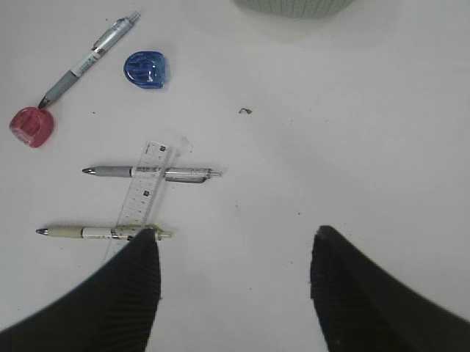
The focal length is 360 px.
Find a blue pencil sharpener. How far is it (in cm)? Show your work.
Pixel: (144, 67)
Opposite edges: (123, 70), (164, 70)
Size in the image = 164 - 123 = 41 px
Physical size ~ 4.2 cm
Distance from the camera = focal length * physical size / size in the image = 360 * 4.2 / 41 = 36.9 cm
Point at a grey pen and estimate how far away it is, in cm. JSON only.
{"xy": [123, 25], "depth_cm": 39.0}
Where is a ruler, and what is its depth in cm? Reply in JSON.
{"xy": [145, 182], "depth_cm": 38.0}
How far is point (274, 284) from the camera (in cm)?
37.3
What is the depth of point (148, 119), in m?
0.39
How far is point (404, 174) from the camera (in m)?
0.36
